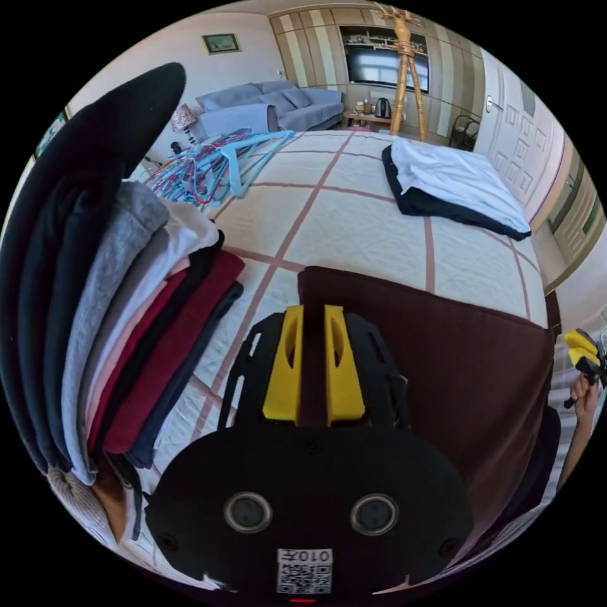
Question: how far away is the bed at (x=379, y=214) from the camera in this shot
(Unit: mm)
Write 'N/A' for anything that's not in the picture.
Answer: 235

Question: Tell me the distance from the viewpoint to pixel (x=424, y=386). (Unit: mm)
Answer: 137

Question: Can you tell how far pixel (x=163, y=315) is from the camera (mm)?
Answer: 127

